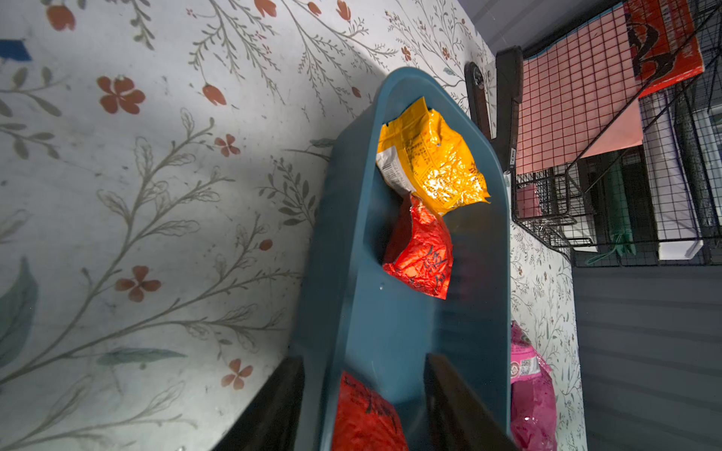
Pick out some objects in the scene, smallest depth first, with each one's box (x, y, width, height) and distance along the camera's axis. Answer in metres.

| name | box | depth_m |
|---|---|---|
| red package | [332, 372, 76, 79] | 0.121 |
| yellow foil packet | [376, 97, 114, 118] | 0.176 |
| red package | [383, 193, 70, 106] | 0.176 |
| pink plastic packet | [510, 321, 41, 62] | 0.240 |
| pink cloth | [517, 7, 126, 167] | 0.374 |

